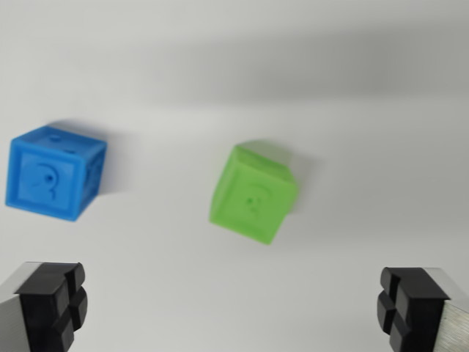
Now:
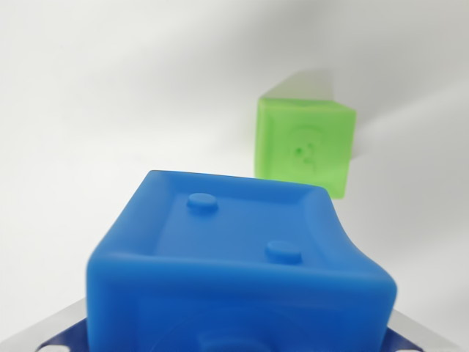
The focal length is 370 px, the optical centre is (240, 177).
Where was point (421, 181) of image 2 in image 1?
[331, 246]
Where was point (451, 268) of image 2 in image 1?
[331, 316]
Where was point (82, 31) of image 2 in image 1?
[114, 45]
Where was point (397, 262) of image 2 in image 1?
[294, 300]
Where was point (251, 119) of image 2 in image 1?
[223, 159]
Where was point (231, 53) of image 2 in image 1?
[225, 105]
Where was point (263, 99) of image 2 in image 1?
[237, 147]
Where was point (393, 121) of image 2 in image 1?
[325, 197]
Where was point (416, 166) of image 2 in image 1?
[331, 234]
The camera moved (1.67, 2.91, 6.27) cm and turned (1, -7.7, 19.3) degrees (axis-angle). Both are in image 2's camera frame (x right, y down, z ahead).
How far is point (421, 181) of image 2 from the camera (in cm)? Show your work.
Match in image 1: (331, 246)
Lens distortion: small
Without the rotation = (331, 246) rotated by (-1, 7.7, -19.3) degrees = (405, 212)
Disparity in y = 212 - 181 = 31 px
Pixels from centre = 212 - 177 = 35 px
Depth = (focal length × move down - pixels from centre × move ahead) / disparity = (370 × 2.91 - 35 × 6.27) / 31 = (1076.7 - 219.45) / 31 = 857.25 / 31 = 27.7 cm
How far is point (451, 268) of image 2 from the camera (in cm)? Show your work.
Match in image 1: (331, 316)
Lens distortion: small
Without the rotation = (331, 316) rotated by (-1, 7.7, -19.3) degrees = (431, 282)
Disparity in x = 431 - 451 = -20 px
Pixels from centre = 431 - 240 = 191 px
Depth = (focal length × move right - pixels from centre × move ahead) / disparity = (370 × 1.67 - 191 × 6.27) / (-20) = (617.9 - 1197.57) / (-20) = -579.67 / (-20) = 29.0 cm
